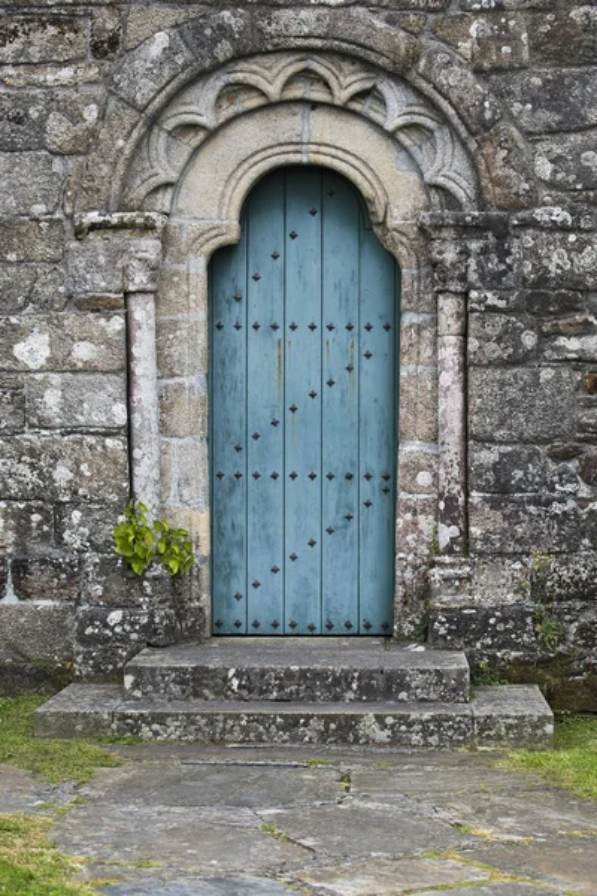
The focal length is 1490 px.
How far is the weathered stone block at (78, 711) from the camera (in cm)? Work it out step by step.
Endpoints: (36, 709), (114, 712)
Physical size: about 32.8 cm
Apparent size = sqrt((114 - 36)^2 + (712 - 709)^2) = 78 px
Distance = focal length * physical size / apparent size = 1490 * 32.8 / 78 = 626.6 cm
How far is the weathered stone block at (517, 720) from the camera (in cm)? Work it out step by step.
Endpoints: (473, 716), (553, 716)
Physical size: about 33.3 cm
Apparent size = 553 - 473 = 80 px
Distance = focal length * physical size / apparent size = 1490 * 33.3 / 80 = 620.2 cm
